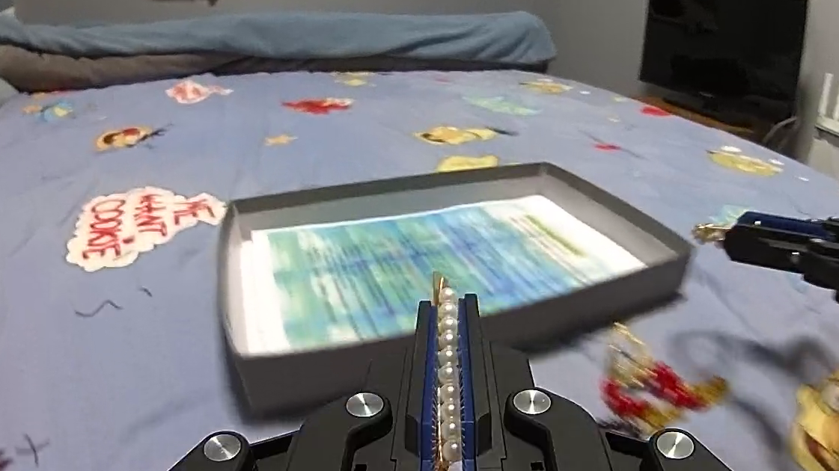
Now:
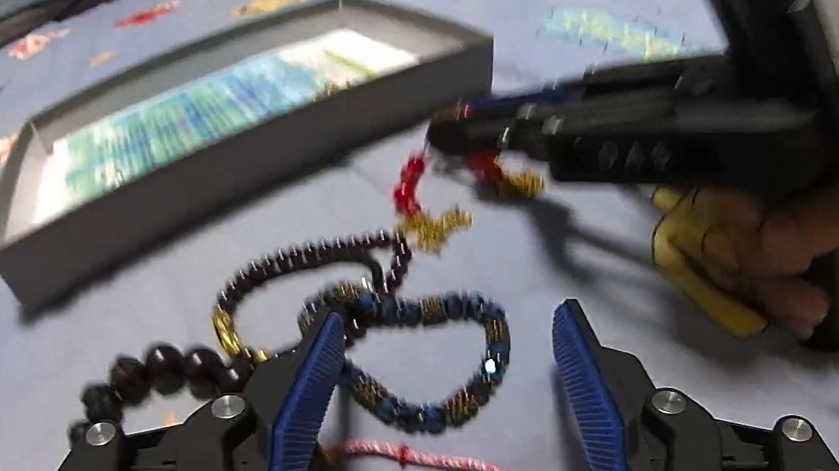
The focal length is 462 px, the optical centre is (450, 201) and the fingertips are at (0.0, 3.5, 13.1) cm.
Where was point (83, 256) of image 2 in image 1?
[328, 383]
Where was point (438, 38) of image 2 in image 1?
[640, 234]
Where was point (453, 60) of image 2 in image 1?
[666, 266]
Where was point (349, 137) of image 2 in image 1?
[577, 321]
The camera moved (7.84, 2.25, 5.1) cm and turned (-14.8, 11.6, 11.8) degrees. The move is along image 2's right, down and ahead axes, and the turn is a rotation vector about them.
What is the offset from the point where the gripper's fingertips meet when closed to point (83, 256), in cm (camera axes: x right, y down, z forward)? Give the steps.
In image 1: (328, 383)
Lens distortion: too large to triangulate
Estimated depth ≈ 15.0 cm
Right of the camera ≈ -15.6 cm
Down from the camera ≈ 2.3 cm
From the fingertips = (right, down, depth) − fingertips = (-15.6, 2.3, 15.0) − (0.0, 3.5, 13.1) = (-15.6, -1.2, 1.9) cm
Between the fingers? no
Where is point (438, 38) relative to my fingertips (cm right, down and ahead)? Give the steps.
In image 1: (640, 234)
Lens distortion: too large to triangulate
Estimated depth ≈ 30.4 cm
Right of the camera ≈ -0.8 cm
Down from the camera ≈ -11.2 cm
From the fingertips = (right, down, depth) − fingertips = (-0.8, -11.2, 30.4) − (0.0, 3.5, 13.1) = (-0.8, -14.7, 17.3) cm
Between the fingers? no
